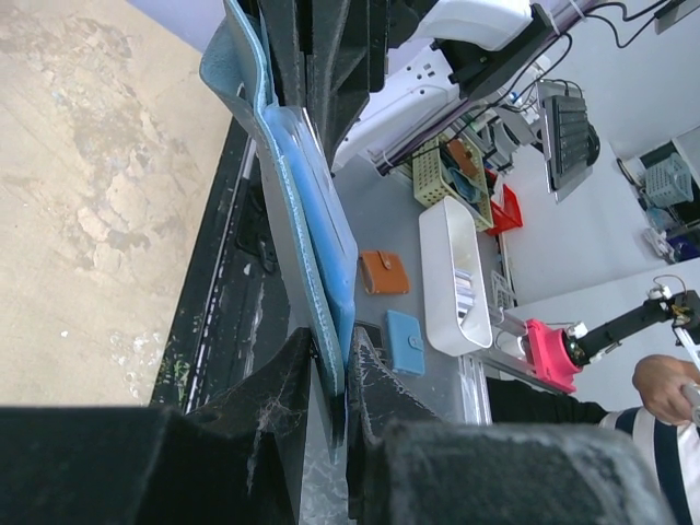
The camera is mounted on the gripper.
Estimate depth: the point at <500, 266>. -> about 311cm
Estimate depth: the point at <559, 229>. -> about 292cm
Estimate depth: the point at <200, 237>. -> about 57cm
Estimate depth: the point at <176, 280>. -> about 52cm
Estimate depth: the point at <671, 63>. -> about 232cm
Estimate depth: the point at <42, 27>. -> about 54cm
